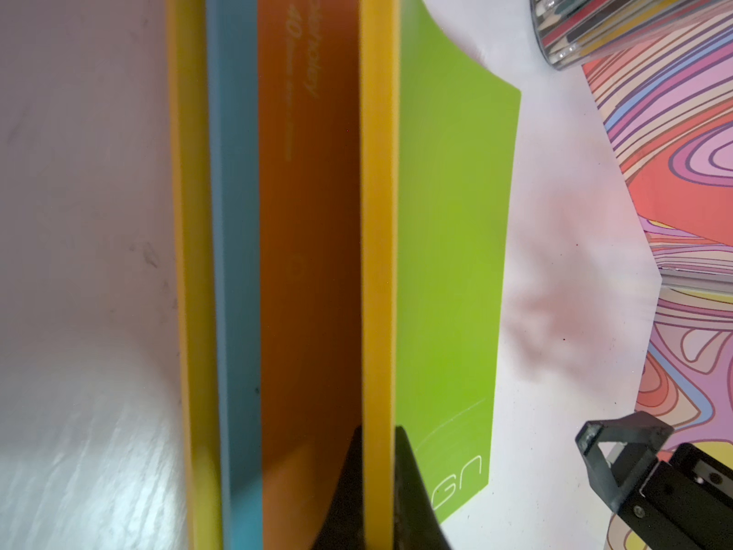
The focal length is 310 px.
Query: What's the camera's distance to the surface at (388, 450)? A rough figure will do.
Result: Depth: 2 inches.
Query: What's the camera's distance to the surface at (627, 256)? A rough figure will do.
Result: Depth: 17 inches.
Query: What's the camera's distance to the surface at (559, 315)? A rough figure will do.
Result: Depth: 12 inches.
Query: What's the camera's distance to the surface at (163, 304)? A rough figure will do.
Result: Depth: 4 inches.
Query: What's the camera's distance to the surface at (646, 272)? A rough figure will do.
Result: Depth: 21 inches.
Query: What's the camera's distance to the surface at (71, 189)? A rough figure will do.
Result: Depth: 3 inches.
